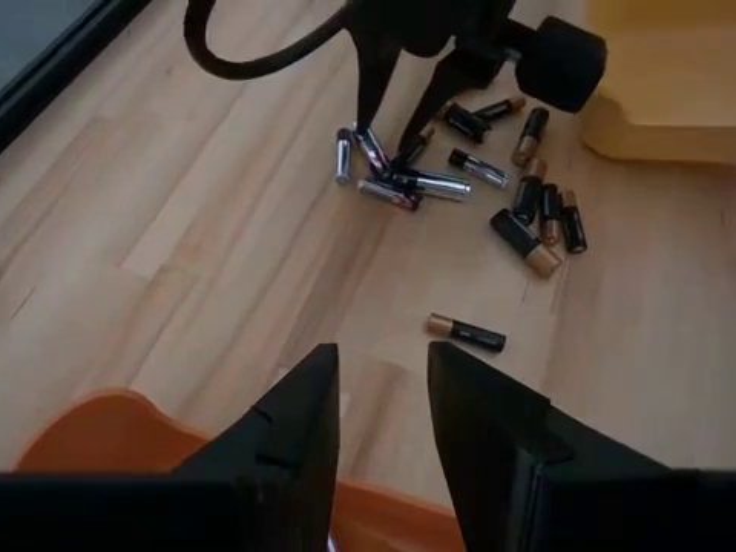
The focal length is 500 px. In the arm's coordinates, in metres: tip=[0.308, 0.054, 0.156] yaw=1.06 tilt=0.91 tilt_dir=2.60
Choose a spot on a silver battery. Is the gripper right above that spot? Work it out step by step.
Silver battery: pixel (367, 138)
Spot straight below the gripper: (342, 492)
Gap right in the picture ≈ 0.019 m
Gap up in the picture ≈ 0.224 m
Picture right, in the arm's axes = (cos(yaw), sin(yaw)) = (cos(1.06), sin(1.06)) = (0.489, 0.872)
Picture up, in the arm's axes = (-sin(yaw), cos(yaw)) = (-0.872, 0.489)
Move = gap right × picture right + gap up × picture up = 0.019 × (0.489, 0.872) + 0.224 × (-0.872, 0.489) = (-0.186, 0.126) m
New position = tip + move = (0.308, 0.054) + (-0.186, 0.126) = (0.122, 0.180) m
Length of the move = √((-0.186)² + 0.126²) = 0.225 m
Lined up (within 0.02 m)? 0.225 ≥ 0.02, so no
